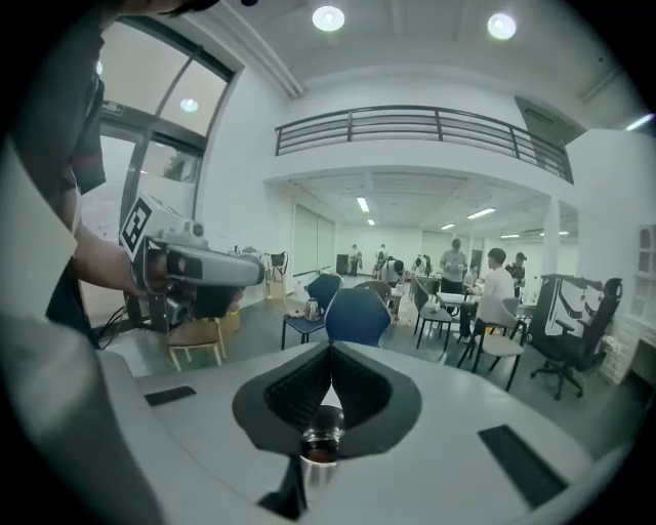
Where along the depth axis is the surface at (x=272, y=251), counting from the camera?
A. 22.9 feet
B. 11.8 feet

B

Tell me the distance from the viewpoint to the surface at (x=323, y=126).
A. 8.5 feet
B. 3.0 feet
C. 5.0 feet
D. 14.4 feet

A

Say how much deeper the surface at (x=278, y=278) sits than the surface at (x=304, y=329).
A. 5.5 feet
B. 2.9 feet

A

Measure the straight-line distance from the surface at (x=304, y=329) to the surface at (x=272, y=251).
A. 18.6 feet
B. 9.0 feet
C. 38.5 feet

B

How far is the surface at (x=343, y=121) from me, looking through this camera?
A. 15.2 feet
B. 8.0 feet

B

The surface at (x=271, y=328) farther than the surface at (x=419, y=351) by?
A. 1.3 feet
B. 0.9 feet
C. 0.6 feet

A

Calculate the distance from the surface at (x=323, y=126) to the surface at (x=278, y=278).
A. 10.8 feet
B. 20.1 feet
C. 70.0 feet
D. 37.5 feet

A

